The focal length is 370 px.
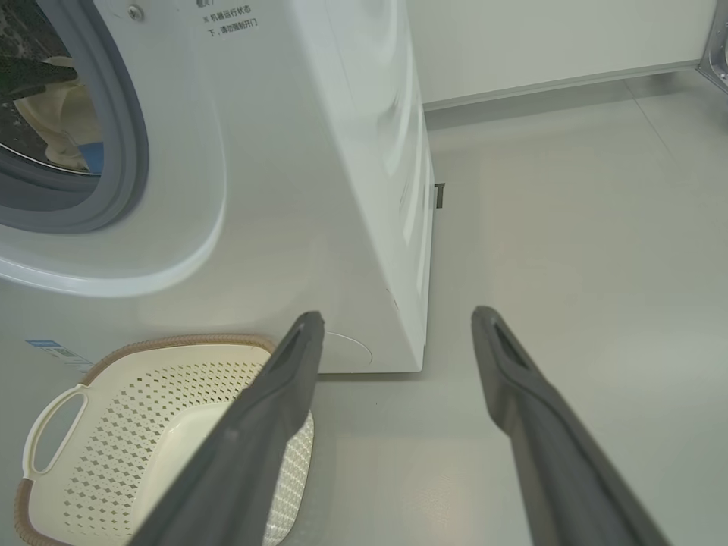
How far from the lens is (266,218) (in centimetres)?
29.6

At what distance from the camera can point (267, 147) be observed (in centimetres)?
24.5

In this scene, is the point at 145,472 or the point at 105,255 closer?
the point at 105,255

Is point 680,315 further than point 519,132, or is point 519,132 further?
point 519,132

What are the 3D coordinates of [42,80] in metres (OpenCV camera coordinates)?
(-0.315, -0.189, 0.377)

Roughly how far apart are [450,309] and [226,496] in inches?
20.33

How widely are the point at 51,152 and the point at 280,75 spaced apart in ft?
1.161

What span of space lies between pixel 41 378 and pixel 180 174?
2.234ft

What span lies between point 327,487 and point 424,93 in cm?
77.6

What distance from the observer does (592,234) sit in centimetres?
56.8

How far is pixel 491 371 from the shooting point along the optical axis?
8.5cm

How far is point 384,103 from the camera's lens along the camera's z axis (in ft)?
1.121

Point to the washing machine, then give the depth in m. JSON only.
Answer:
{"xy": [309, 190], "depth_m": 0.267}

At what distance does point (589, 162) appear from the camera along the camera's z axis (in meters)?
0.680

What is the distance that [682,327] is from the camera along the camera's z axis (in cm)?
43.4

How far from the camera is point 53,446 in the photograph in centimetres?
43.9

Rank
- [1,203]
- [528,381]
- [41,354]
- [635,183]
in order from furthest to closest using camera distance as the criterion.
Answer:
1. [41,354]
2. [635,183]
3. [1,203]
4. [528,381]

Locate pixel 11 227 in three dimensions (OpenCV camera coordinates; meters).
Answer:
(-0.346, -0.045, 0.384)
